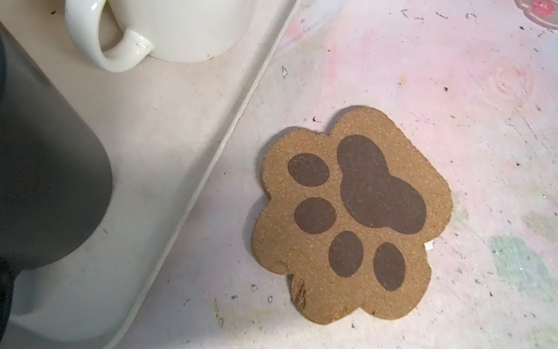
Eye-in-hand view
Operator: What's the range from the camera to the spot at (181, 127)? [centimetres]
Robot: around 19.8 cm
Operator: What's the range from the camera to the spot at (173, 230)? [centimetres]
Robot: around 18.4 cm
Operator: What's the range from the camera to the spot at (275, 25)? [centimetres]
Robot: around 22.6 cm
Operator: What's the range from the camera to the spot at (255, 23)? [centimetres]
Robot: around 22.4 cm
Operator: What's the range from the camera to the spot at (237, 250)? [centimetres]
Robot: around 18.9 cm
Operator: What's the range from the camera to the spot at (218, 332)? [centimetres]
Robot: around 17.7 cm
